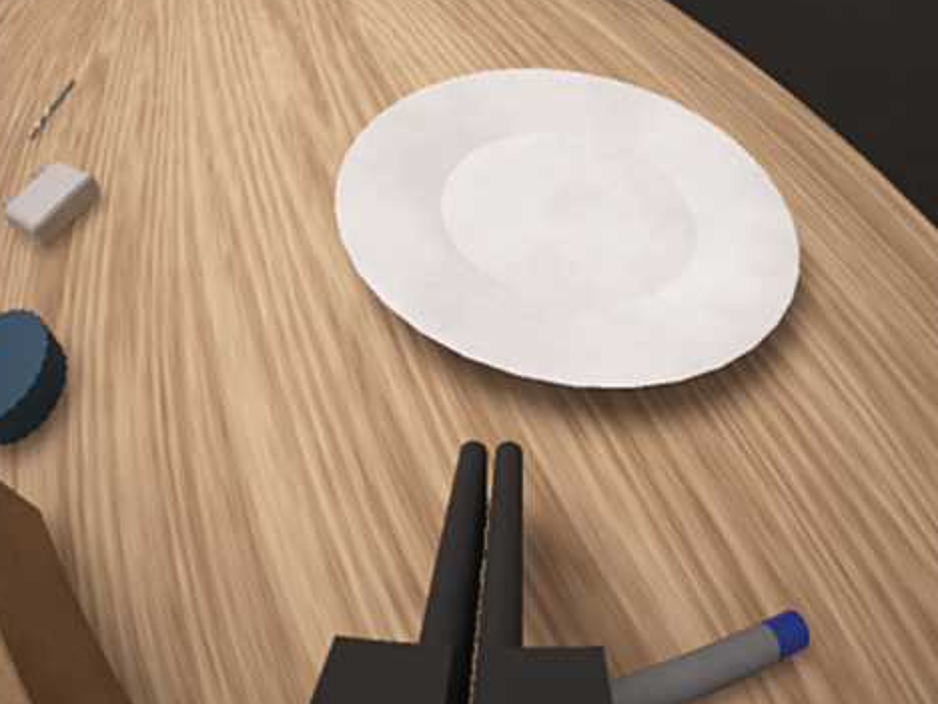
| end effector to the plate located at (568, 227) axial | 10.0 cm. |
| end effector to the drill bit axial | 15.2 cm. |
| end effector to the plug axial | 7.3 cm. |
